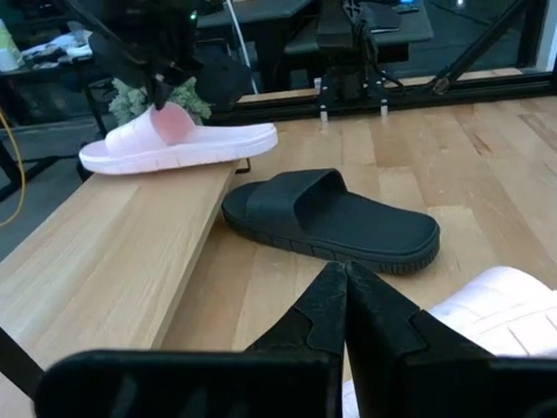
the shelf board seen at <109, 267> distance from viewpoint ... 356 millimetres.
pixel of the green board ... No green board in view.
